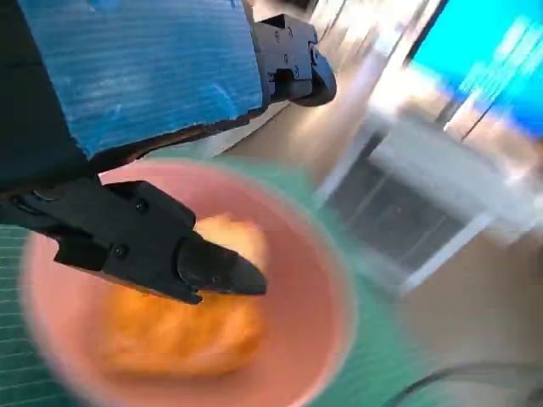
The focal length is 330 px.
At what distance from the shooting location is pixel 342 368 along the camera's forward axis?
0.299m

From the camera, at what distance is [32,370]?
0.666 feet

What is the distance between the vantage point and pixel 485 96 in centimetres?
99.8

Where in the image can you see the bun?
(232, 242)

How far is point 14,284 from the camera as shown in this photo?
0.238 meters

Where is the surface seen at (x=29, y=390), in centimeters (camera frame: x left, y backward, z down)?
(14.3, -19.6, 11.0)

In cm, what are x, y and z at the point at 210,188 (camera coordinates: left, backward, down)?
(5.0, -28.1, -1.4)

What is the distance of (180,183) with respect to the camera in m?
0.271

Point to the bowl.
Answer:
(331, 306)

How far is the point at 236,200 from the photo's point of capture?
0.284 metres

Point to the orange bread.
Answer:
[170, 334]

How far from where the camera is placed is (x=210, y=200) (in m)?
0.282

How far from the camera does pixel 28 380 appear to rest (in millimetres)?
199
